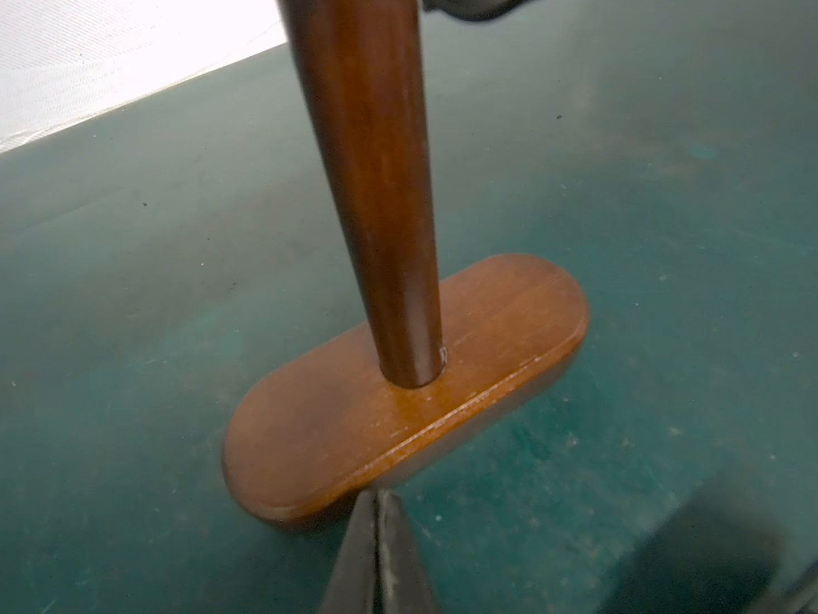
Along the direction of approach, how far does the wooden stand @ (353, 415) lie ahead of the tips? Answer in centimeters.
2.1
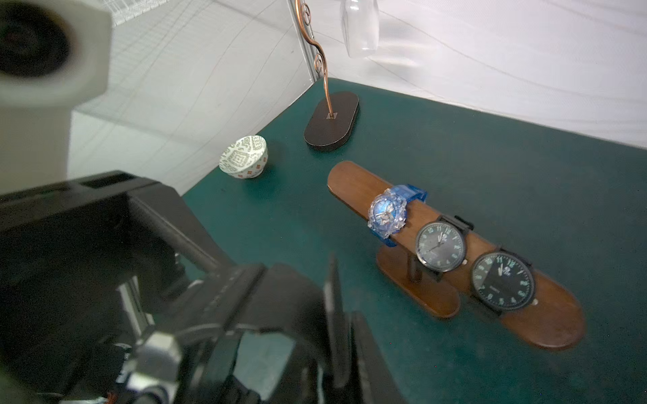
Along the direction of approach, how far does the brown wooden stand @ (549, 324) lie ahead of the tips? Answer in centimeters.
4.1
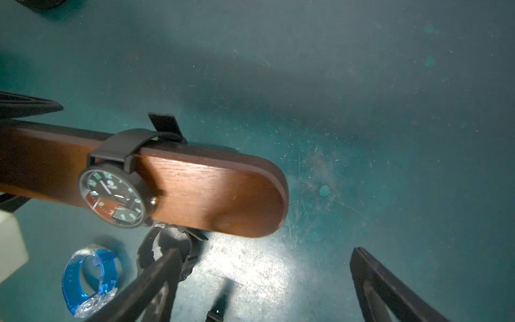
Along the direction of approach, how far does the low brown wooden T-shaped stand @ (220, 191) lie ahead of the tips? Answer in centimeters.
2.4
